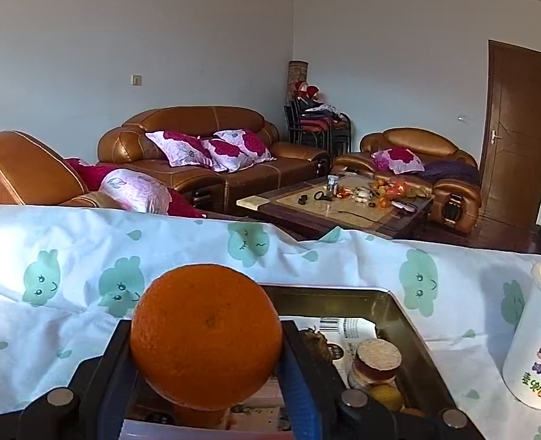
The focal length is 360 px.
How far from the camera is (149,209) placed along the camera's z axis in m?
1.32

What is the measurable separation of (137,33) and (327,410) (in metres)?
3.15

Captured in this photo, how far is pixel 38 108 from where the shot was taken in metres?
2.00

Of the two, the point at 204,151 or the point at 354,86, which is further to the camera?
the point at 354,86

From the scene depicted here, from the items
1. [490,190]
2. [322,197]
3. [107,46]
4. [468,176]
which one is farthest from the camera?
[490,190]

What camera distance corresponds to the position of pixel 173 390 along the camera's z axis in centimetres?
8.7

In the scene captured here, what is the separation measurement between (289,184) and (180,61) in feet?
5.01

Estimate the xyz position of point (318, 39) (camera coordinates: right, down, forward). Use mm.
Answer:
(738, -2421, 4331)

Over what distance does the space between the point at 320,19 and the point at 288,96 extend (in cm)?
121.1

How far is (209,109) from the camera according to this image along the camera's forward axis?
125.87 inches

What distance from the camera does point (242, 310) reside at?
0.10 metres

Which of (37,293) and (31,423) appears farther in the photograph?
(37,293)

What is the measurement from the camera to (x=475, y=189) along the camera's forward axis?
295.1cm

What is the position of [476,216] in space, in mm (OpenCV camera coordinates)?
(1976, -54, 2949)

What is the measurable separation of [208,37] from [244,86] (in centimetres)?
77.5

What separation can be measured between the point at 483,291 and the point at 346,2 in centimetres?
479.1

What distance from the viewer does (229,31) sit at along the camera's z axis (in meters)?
3.46

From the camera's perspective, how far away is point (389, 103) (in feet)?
13.43

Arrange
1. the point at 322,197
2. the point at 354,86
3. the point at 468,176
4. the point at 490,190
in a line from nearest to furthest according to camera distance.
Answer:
the point at 322,197 → the point at 468,176 → the point at 490,190 → the point at 354,86

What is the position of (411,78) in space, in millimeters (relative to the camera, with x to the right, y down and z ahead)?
(1794, -1726, 3881)

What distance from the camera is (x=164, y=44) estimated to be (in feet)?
9.20

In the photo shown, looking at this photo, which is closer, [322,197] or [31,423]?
[31,423]

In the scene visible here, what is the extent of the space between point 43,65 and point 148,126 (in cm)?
96.7
